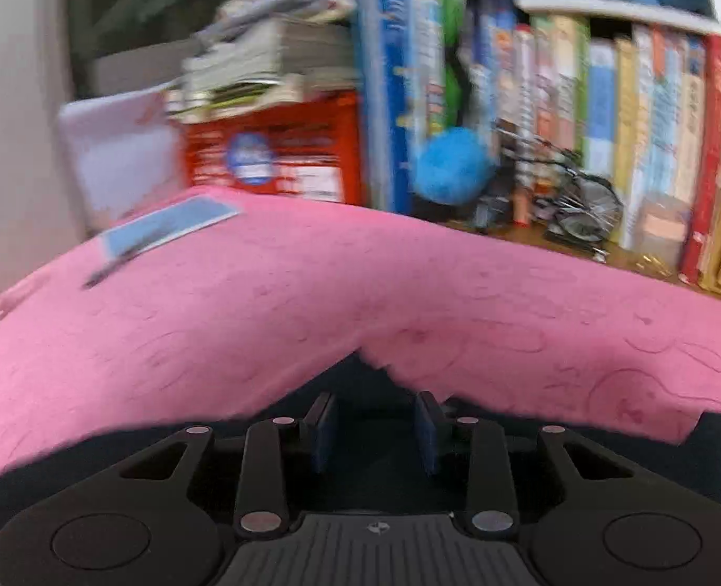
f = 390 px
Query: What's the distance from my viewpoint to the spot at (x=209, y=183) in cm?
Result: 57.1
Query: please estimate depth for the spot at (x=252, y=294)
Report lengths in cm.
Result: 29.9
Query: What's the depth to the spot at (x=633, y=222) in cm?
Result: 29.4
